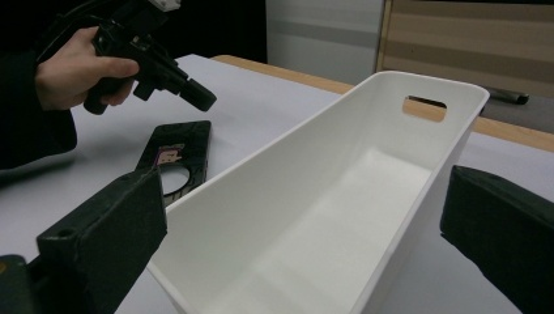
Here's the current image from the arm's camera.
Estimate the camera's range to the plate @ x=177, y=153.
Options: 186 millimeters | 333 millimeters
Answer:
333 millimeters
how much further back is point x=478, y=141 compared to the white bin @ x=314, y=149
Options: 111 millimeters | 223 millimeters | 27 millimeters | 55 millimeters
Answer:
111 millimeters
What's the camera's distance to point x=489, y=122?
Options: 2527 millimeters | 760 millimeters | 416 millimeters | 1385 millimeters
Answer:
416 millimeters
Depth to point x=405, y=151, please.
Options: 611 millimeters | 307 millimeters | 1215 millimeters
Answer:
307 millimeters
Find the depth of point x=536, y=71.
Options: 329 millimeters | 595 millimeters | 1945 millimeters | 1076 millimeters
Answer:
1076 millimeters
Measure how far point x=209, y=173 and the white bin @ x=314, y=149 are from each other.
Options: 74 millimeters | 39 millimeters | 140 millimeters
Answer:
140 millimeters
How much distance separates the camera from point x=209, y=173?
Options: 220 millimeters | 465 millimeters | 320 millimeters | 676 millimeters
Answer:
320 millimeters
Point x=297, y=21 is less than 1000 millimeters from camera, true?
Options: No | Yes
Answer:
No
